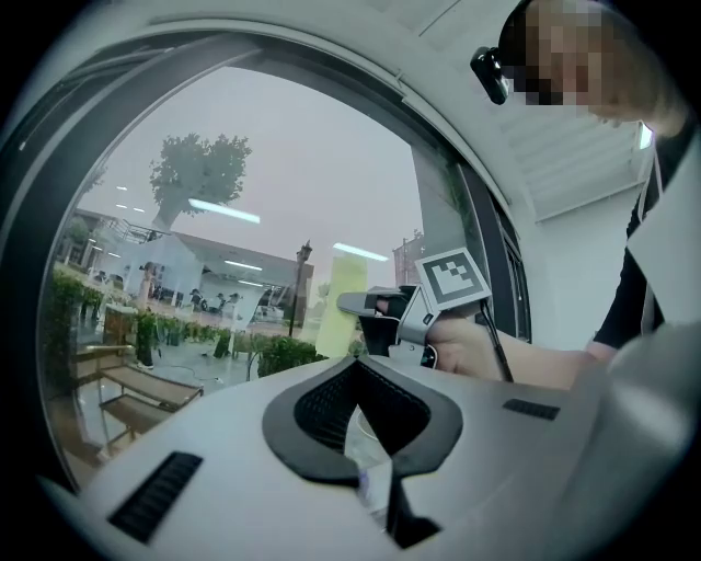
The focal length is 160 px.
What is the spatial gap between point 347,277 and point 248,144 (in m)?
0.643

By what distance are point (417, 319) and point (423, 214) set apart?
3.009 feet

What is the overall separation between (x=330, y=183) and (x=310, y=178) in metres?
0.085

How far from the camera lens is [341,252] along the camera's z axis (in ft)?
2.011

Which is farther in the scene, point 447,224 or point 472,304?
point 447,224

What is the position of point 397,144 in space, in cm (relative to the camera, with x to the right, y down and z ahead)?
(30.1, -88.6, 90.2)

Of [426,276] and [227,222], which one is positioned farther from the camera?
[227,222]

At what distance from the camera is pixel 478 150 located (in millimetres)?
939

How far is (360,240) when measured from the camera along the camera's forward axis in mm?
665

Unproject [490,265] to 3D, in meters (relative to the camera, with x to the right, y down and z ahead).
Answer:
(0.807, -0.067, 0.798)

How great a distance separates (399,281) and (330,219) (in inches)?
15.79

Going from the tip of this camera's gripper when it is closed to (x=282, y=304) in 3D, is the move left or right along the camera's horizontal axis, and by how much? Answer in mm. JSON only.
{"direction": "left", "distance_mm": 227}

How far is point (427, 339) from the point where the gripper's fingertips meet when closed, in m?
0.079

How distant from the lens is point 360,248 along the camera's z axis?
2.167ft

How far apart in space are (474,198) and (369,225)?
0.881m

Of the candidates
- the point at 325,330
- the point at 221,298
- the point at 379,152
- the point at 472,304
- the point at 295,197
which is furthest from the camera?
the point at 379,152

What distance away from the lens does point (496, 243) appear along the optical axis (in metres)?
0.782

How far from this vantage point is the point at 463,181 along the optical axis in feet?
3.333

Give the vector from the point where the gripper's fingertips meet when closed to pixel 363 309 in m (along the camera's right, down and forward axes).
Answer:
(0.006, -0.015, 0.085)

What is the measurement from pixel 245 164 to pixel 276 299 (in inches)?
18.66

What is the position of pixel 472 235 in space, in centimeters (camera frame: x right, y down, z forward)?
(78.9, -27.6, 92.1)

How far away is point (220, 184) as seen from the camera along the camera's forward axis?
1.324ft

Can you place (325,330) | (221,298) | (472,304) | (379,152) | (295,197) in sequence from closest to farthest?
(472,304) → (325,330) → (221,298) → (295,197) → (379,152)

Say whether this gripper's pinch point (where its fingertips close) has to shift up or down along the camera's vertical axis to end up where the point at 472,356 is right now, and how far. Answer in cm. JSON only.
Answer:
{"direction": "down", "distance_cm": 3.0}

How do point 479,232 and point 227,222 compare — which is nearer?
point 227,222

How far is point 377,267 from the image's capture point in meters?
0.684

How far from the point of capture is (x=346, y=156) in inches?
27.12
